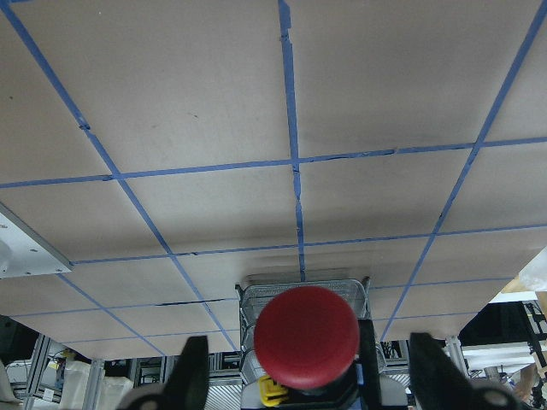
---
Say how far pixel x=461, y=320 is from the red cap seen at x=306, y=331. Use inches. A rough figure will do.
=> about 46 inches
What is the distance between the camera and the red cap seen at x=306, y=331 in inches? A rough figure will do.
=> about 6 inches
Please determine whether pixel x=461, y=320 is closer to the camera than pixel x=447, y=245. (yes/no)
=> no
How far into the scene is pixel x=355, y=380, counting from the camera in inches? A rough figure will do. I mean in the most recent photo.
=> about 9 inches
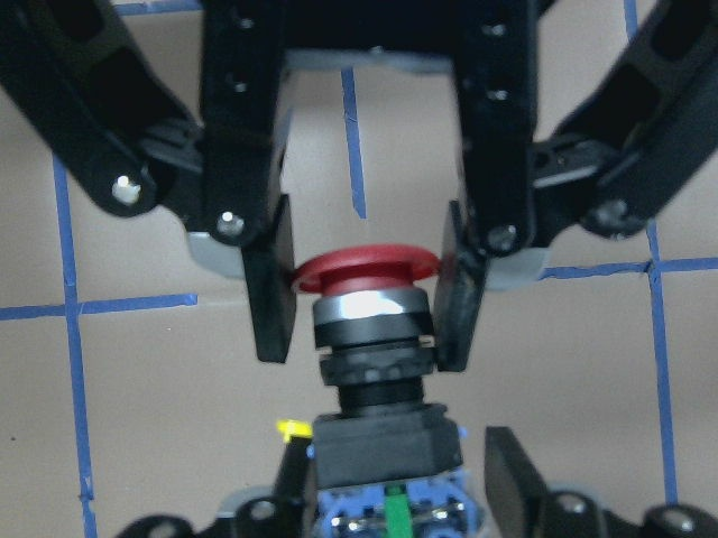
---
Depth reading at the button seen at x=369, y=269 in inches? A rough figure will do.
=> about 5 inches
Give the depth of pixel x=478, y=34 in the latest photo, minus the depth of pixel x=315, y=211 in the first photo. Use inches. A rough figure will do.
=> -22 inches
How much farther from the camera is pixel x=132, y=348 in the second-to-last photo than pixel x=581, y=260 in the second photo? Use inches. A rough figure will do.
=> 32 inches
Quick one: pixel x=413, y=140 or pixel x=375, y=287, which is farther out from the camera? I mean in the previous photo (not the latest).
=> pixel x=375, y=287
